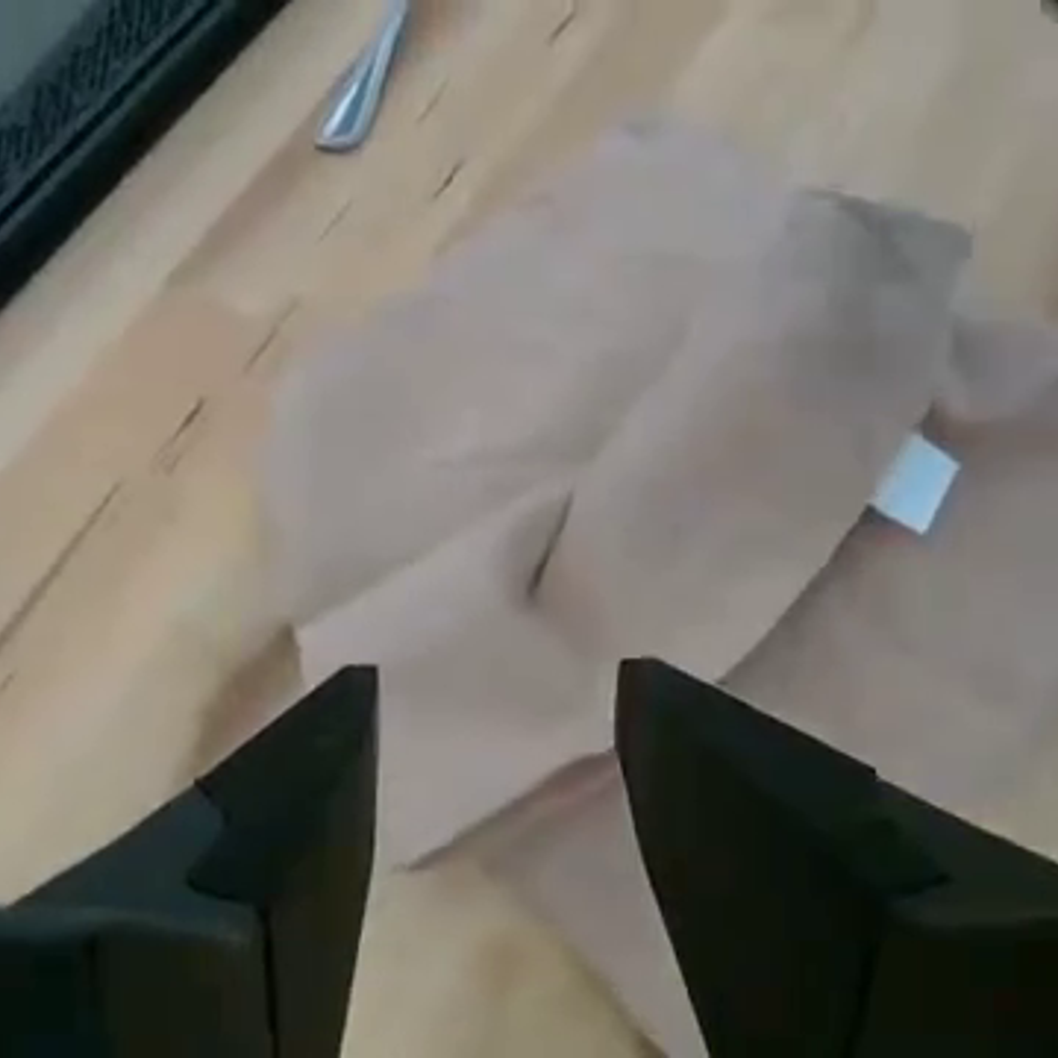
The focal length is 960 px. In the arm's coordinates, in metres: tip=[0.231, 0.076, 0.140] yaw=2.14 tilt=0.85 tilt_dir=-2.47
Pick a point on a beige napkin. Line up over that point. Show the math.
Beige napkin: at (586, 445)
Spot straight below the gripper: (529, 897)
Offset right in the picture ≈ 0.025 m
Offset up in the picture ≈ 0.134 m
Picture right, in the arm's axes = (cos(yaw), sin(yaw)) = (cos(2.14), sin(2.14)) = (-0.539, 0.842)
Picture up, in the arm's axes = (-sin(yaw), cos(yaw)) = (-0.842, -0.539)
Move = offset right * picture right + offset up * picture up = 0.025 * (-0.539, 0.842) + 0.134 * (-0.842, -0.539) = (-0.126, -0.051) m
Goal = tip + move = (0.231, 0.076) + (-0.126, -0.051) = (0.105, 0.025) m
Length of the move = sqrt((-0.126)^2 + (-0.051)^2) = 0.136 m
Lined up before the move (within 0.02 m)? 0.136 >= 0.02, so no
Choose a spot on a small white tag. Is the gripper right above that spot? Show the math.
Small white tag: at (918, 480)
Spot straight below the gripper: (529, 897)
Offset right in the picture ≈ 0.117 m
Offset up in the picture ≈ 0.107 m
Picture right, in the arm's axes = (cos(yaw), sin(yaw)) = (cos(2.14), sin(2.14)) = (-0.539, 0.842)
Picture up, in the arm's axes = (-sin(yaw), cos(yaw)) = (-0.842, -0.539)
Move = offset right * picture right + offset up * picture up = 0.117 * (-0.539, 0.842) + 0.107 * (-0.842, -0.539) = (-0.153, 0.041) m
Goal = tip + move = (0.231, 0.076) + (-0.153, 0.041) = (0.078, 0.117) m
Length of the move = sqrt((-0.153)^2 + 0.041^2) = 0.158 m
Lined up (within 0.02 m)? 0.158 >= 0.02, so no
